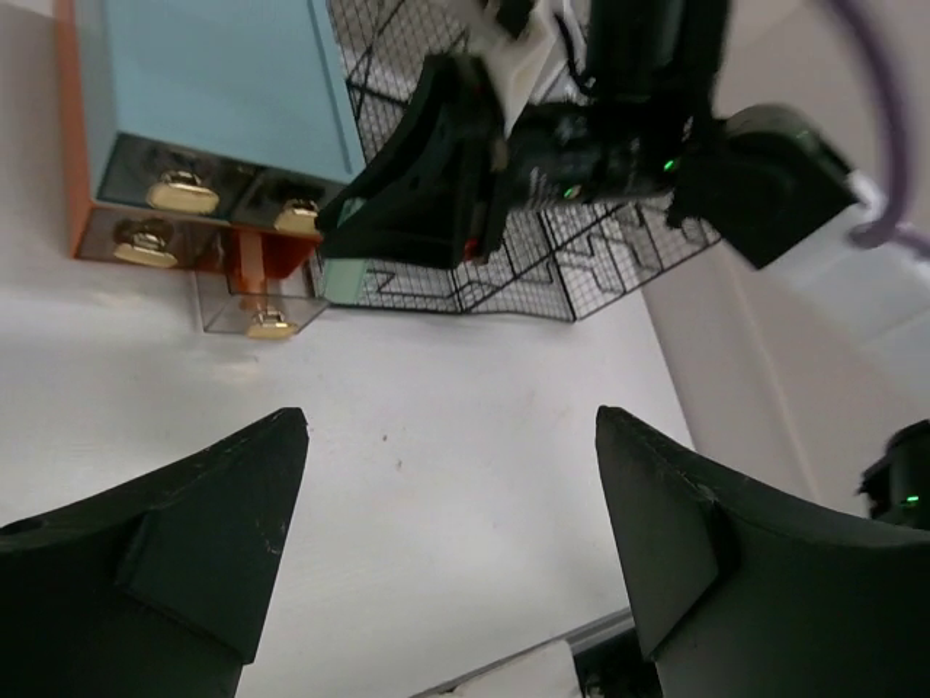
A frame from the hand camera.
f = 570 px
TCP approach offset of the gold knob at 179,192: 21.0 cm
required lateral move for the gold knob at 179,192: left
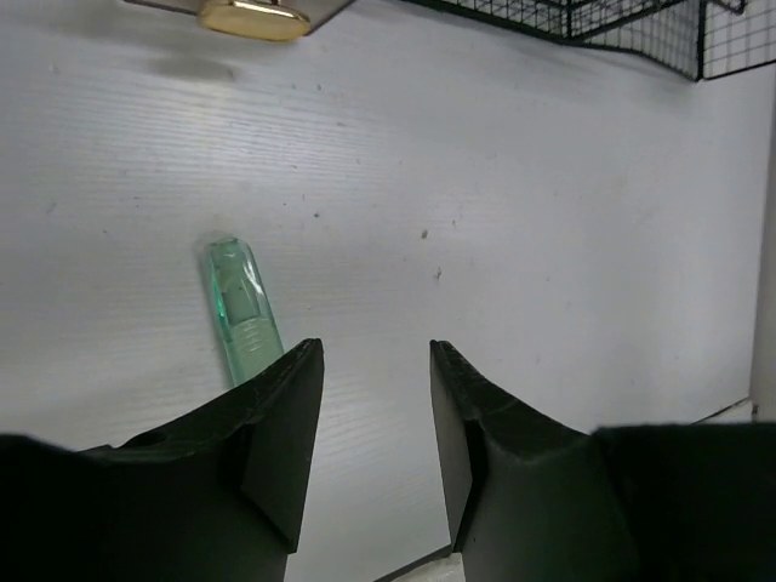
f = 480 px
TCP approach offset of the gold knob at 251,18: 10.2 cm
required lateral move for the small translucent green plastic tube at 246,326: left
